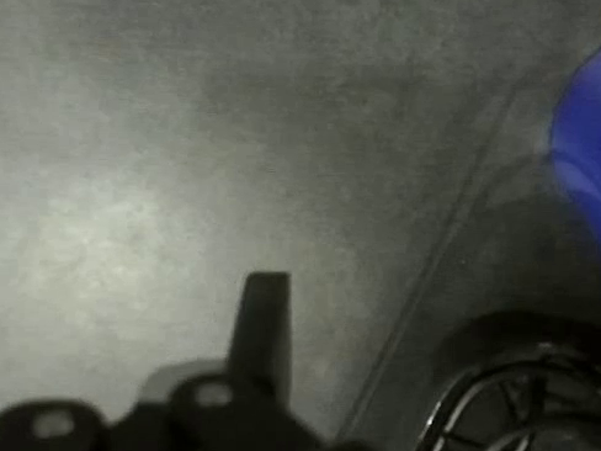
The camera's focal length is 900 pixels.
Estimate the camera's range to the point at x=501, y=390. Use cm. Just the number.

24.5

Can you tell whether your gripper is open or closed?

No, it isn't clear from this view.

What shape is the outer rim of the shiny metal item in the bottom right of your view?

Its outer rim is curved and looks round.

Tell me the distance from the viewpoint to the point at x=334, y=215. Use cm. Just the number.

27.0

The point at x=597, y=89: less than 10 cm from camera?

nope

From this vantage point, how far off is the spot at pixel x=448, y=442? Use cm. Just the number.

25.4

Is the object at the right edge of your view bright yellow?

No, it's blue.

